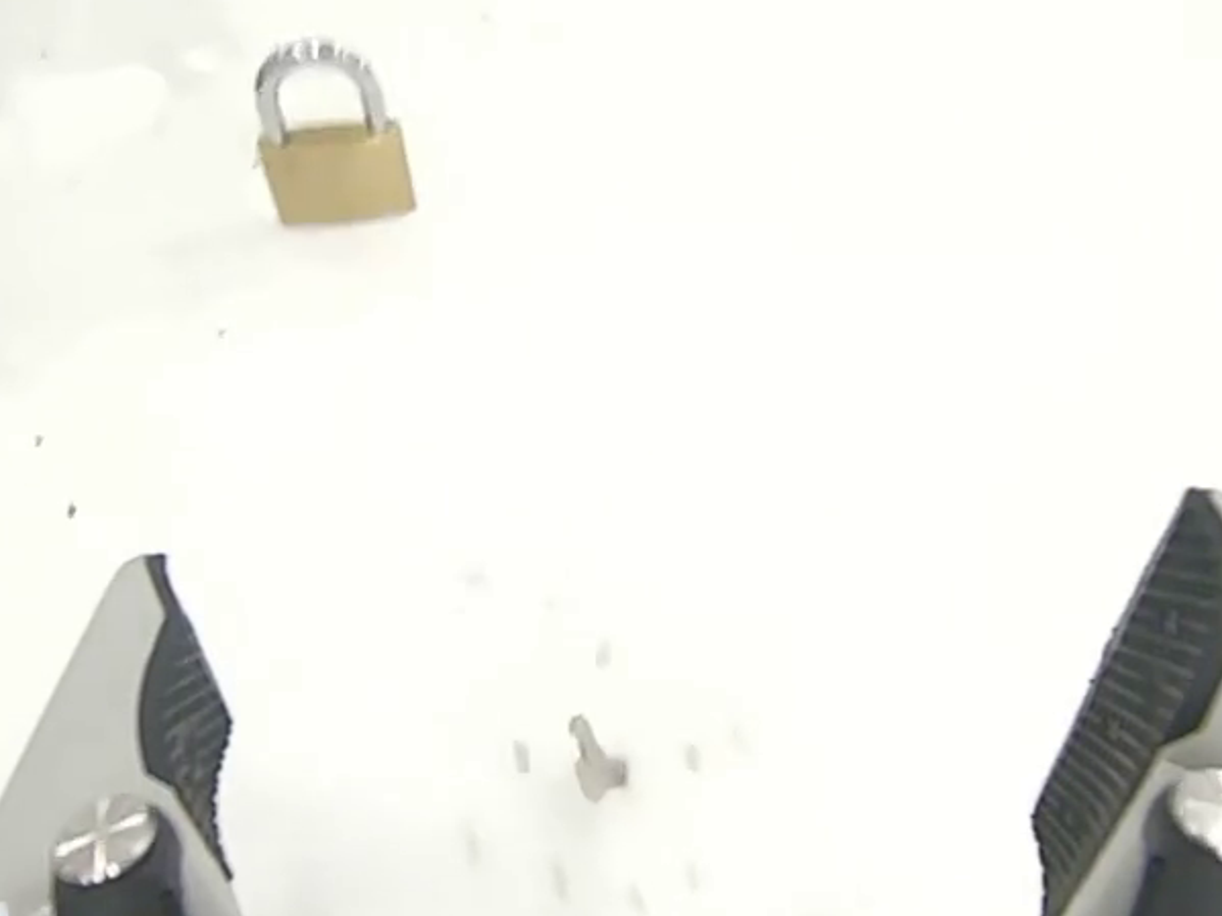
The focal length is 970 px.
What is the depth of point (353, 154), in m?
0.313
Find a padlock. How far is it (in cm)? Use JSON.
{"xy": [327, 170], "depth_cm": 31.6}
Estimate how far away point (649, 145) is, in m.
0.353
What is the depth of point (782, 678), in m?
0.251
